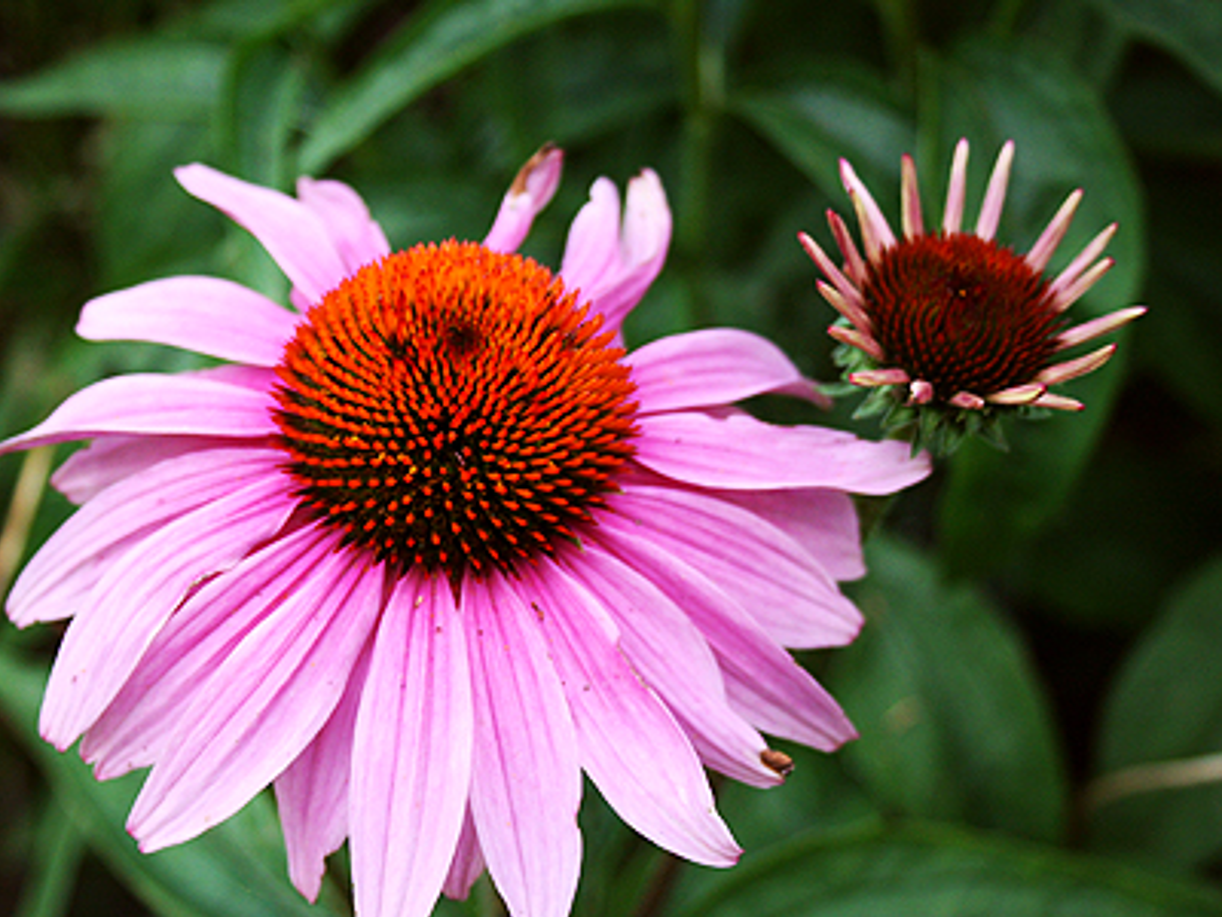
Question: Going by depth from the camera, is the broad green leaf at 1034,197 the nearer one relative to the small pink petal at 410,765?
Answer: Nope

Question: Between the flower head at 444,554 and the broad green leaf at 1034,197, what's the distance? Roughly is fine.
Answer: 4 inches

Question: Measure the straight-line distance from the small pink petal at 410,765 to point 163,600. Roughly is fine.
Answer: 1 inch

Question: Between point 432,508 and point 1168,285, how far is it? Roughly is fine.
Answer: 8 inches

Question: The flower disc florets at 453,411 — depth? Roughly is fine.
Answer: 7 inches

